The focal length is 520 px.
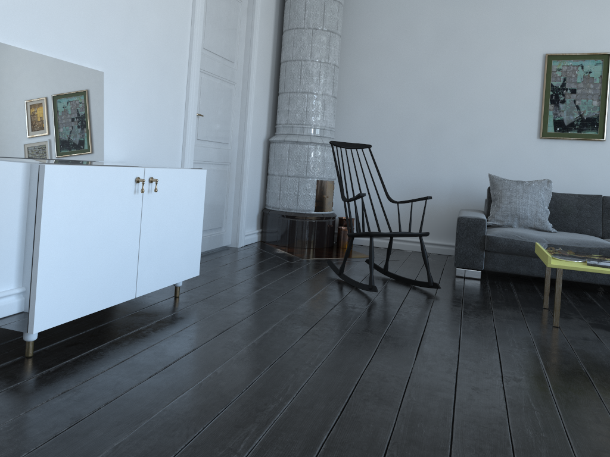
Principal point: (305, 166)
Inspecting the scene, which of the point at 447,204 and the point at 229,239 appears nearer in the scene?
the point at 229,239

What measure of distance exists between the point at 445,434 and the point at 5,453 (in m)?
1.23

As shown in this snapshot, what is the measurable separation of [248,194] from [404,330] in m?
2.63

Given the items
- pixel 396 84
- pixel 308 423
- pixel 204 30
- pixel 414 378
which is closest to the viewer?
pixel 308 423

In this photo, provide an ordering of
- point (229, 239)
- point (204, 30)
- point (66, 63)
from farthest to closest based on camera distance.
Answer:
point (229, 239) → point (204, 30) → point (66, 63)

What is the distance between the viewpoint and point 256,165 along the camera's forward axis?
202 inches

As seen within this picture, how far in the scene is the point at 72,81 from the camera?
8.92 ft

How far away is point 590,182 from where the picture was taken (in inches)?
193

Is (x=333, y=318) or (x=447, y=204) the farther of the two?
(x=447, y=204)

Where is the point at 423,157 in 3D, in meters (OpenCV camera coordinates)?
(1.22, -0.09, 5.36)

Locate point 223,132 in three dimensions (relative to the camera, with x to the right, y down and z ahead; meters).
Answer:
(-0.71, -0.29, 4.53)

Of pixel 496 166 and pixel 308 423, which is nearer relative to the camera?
pixel 308 423

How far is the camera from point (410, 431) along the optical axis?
5.29ft

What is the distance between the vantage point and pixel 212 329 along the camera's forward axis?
244cm

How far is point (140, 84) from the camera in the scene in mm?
3290

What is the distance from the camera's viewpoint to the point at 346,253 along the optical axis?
147 inches

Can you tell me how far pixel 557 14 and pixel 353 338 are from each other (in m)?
4.05

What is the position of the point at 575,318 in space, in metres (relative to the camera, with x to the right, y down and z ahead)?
(1.61, 0.91, 3.12)

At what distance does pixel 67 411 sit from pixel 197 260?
1.42 m

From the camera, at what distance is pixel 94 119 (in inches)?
113

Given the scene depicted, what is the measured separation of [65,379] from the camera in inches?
71.0

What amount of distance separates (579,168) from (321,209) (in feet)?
8.06

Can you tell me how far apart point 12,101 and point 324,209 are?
3.28 m
